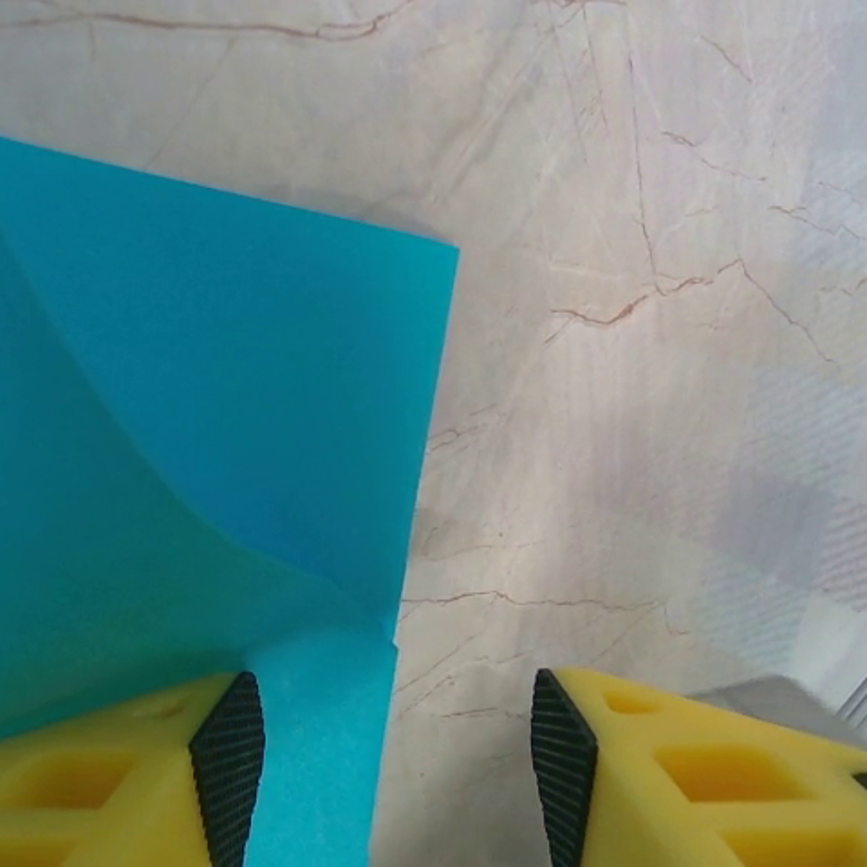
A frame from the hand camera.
- fingertip-to-paper located at x=125, y=416 displacement (m; positive means left and up and forward): 0.026, 0.043, -0.004
